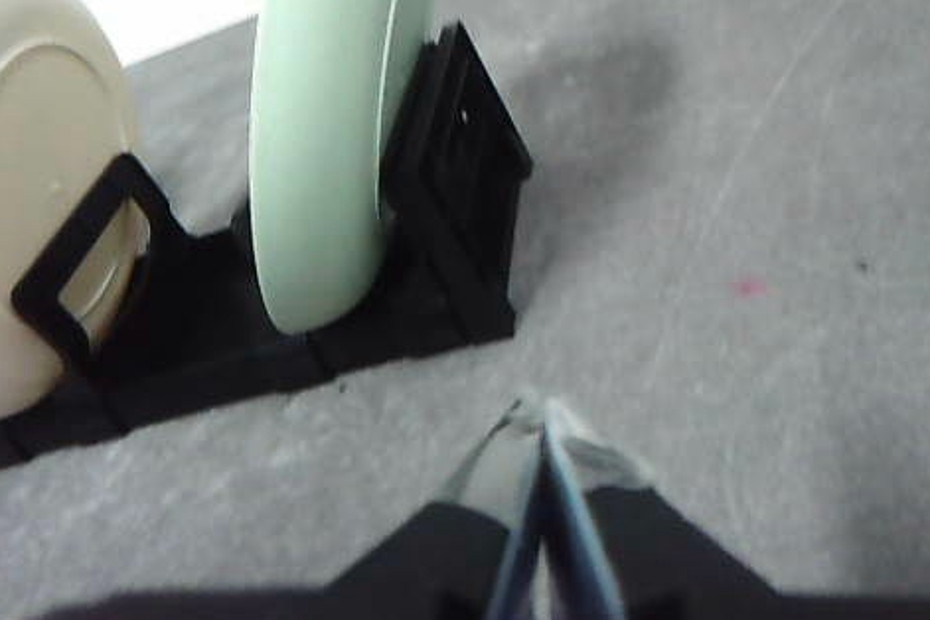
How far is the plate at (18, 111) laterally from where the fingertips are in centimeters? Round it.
20 to the left

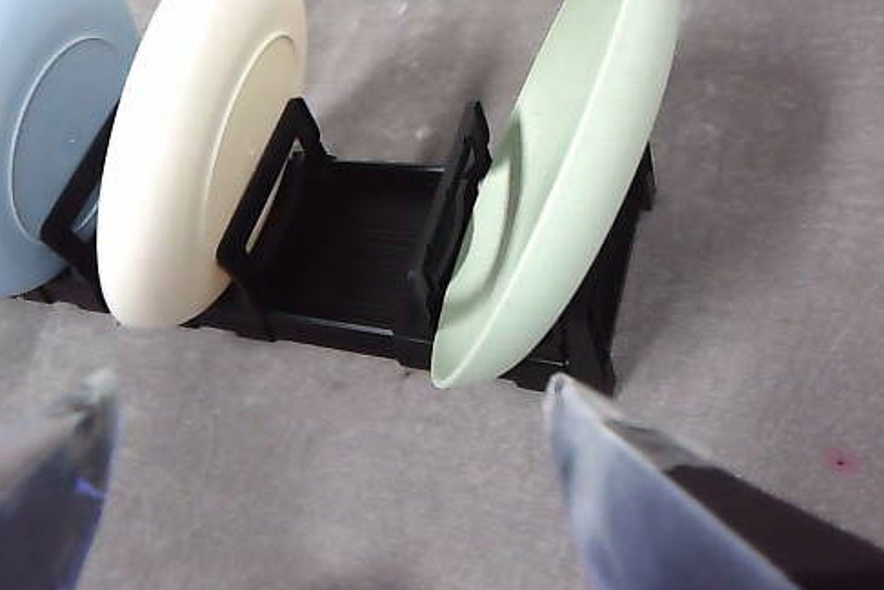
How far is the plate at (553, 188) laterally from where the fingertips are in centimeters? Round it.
6 to the right

